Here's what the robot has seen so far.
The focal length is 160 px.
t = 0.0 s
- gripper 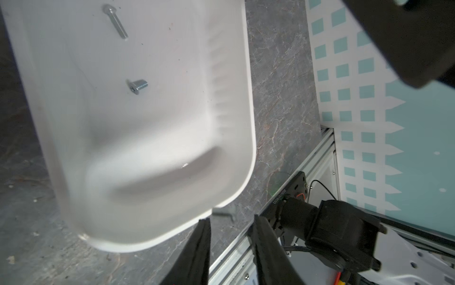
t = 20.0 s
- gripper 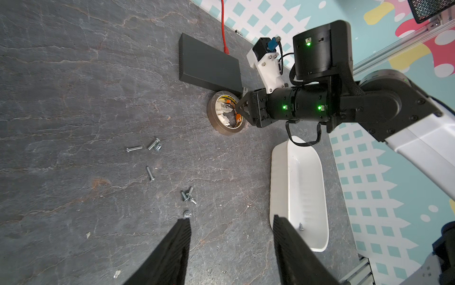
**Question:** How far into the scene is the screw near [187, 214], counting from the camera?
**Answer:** 27.0 cm

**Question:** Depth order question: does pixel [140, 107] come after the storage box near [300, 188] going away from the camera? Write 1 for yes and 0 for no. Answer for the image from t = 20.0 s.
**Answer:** 0

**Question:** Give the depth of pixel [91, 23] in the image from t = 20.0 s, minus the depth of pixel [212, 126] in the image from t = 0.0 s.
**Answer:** 4.7 cm

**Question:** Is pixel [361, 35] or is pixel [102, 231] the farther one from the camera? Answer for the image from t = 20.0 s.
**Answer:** pixel [361, 35]

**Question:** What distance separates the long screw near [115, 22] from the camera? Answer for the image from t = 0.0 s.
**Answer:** 14.5 cm

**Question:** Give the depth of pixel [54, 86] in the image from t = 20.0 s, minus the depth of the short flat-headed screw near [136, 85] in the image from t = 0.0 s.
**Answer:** 5.7 cm

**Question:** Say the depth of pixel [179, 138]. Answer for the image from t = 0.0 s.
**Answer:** 19.0 cm

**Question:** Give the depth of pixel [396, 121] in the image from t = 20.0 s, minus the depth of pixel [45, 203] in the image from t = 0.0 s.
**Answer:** 5.8 cm

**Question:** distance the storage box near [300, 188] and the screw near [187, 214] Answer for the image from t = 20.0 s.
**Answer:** 35.2 cm

